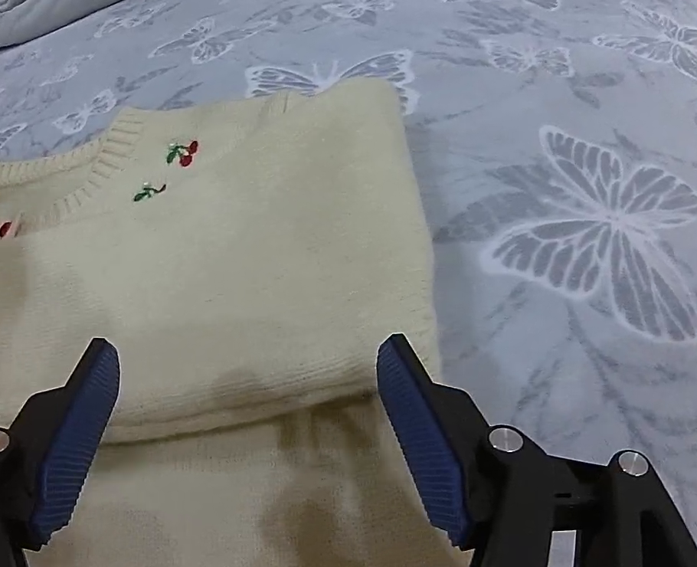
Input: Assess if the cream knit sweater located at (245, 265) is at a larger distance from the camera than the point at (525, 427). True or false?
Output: True
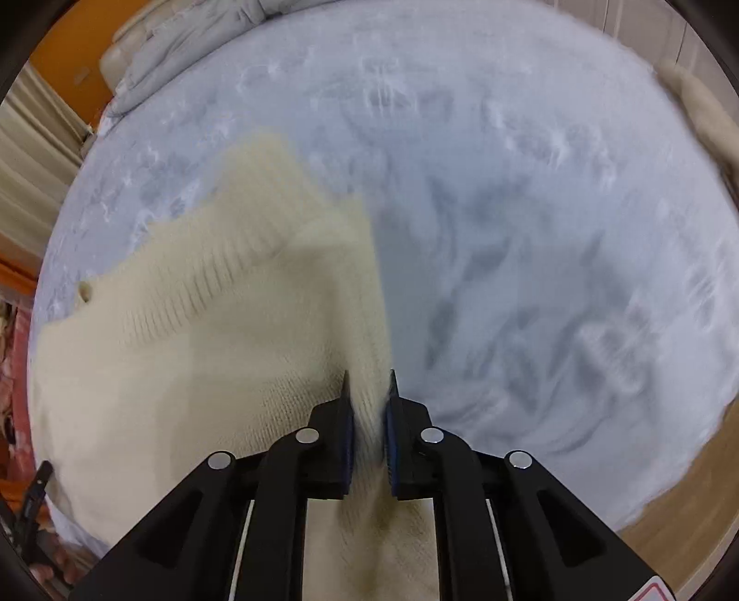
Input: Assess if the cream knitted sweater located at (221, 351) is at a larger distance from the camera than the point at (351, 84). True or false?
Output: False
